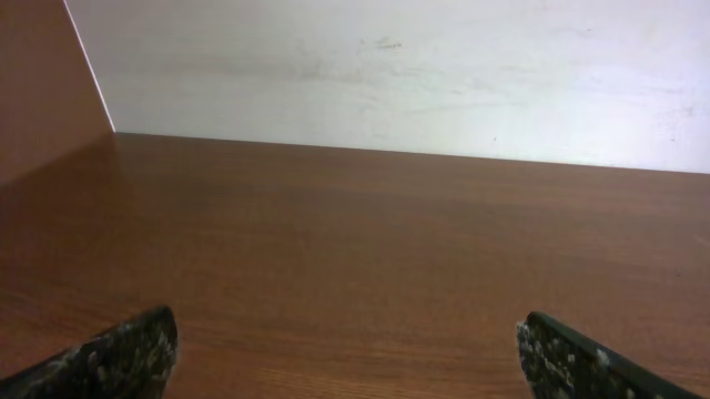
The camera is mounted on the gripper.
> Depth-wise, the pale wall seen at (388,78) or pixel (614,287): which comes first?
pixel (614,287)
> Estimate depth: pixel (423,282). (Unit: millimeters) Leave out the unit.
353
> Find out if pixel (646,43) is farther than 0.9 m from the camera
No.
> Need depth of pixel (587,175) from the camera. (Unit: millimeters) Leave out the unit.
560
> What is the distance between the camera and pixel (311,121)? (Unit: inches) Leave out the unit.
24.6
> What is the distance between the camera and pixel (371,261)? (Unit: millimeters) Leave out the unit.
378
